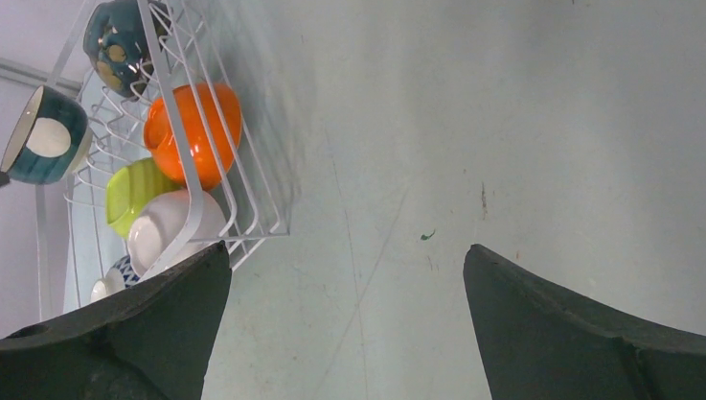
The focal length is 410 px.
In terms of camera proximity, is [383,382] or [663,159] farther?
[383,382]

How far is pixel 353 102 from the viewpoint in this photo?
35.4 centimetres

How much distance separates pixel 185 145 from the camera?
0.31 meters

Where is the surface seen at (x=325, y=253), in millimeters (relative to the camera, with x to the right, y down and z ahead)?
(-23, 45, 347)

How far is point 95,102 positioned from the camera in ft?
2.53

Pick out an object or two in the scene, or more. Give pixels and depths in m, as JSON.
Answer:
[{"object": "rack", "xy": [170, 100], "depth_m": 0.330}]

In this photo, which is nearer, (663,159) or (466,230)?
(663,159)

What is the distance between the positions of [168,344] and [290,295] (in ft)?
0.90

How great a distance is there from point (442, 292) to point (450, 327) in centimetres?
2.3

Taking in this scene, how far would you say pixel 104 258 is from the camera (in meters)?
0.64

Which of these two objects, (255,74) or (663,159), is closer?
(663,159)

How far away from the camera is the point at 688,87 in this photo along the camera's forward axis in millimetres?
209

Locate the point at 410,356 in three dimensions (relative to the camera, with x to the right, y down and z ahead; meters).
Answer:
(0.040, 0.108, 0.284)

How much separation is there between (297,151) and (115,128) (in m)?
0.46

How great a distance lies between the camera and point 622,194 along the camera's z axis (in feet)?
0.72

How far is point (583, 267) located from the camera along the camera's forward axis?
22.6 cm

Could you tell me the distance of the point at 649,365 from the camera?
0.191 ft

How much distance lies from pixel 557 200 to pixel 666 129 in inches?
2.47
